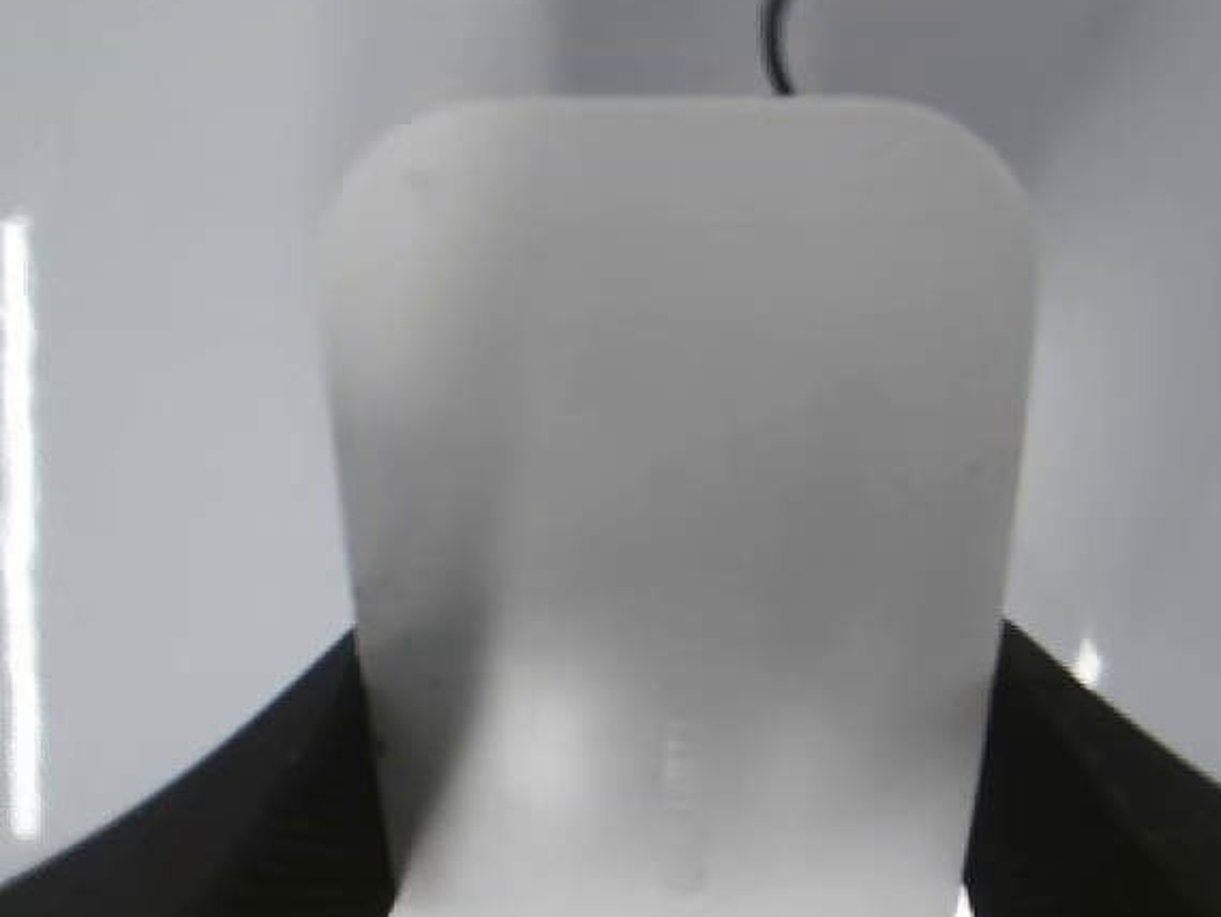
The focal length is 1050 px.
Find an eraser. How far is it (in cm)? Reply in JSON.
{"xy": [680, 480], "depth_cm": 9.4}
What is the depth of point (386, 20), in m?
0.173
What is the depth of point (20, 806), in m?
0.241
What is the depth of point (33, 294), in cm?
19.3
